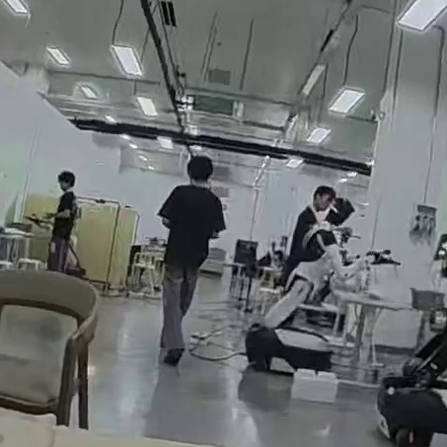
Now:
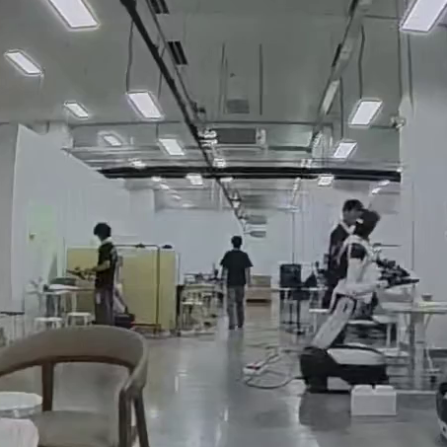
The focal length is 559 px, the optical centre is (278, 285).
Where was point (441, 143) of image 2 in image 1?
[416, 143]
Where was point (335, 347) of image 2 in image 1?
[282, 329]
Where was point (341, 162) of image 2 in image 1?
[314, 147]
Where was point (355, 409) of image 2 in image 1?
[296, 392]
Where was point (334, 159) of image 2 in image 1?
[307, 143]
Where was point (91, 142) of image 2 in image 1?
[67, 90]
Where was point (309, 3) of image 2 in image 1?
out of view
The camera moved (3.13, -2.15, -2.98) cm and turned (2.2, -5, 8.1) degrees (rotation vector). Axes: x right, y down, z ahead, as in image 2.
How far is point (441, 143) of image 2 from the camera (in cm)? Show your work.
Match in image 1: (416, 143)
Lens distortion: too large to triangulate
Estimated depth ≈ 651.6 cm
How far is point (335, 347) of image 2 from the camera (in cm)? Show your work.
Match in image 1: (282, 329)
Lens distortion: small
With the camera's turn undone = (282, 329) rotated by (-2.2, 5, -8.1) degrees = (339, 346)
Disparity in x = 339 - 335 = 4 px, too small to triangulate
Estimated depth ≈ 465.6 cm
